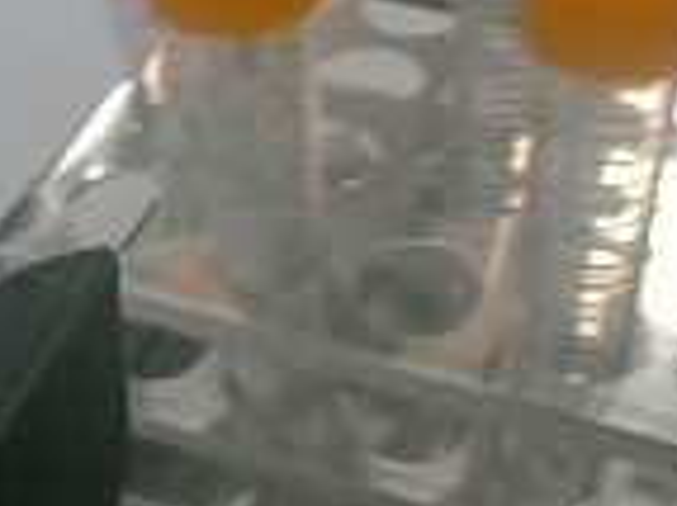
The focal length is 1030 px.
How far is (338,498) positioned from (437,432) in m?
0.019

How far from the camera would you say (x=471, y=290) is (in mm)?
147

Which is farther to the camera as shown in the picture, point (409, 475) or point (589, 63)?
point (409, 475)

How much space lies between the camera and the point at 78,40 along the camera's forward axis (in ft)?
1.072

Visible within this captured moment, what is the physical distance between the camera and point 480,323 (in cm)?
14.2

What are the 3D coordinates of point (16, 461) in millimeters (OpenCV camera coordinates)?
(-23, 15, 72)

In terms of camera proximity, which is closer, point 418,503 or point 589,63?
point 589,63

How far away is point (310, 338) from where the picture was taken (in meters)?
0.141

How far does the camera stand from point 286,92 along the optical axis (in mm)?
124

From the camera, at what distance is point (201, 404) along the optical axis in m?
0.170

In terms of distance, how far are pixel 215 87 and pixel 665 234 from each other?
74mm

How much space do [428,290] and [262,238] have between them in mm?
25

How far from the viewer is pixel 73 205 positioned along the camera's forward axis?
6.33 inches

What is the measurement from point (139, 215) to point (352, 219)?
1.28 inches

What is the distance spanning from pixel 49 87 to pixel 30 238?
165 mm

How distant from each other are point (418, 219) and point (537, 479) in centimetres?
4.3

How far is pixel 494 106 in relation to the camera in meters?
0.177

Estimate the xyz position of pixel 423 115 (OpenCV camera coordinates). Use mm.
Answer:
(14, -23, 176)

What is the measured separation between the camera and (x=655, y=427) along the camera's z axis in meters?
0.130

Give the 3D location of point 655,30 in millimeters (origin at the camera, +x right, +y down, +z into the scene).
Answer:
(31, -21, 100)
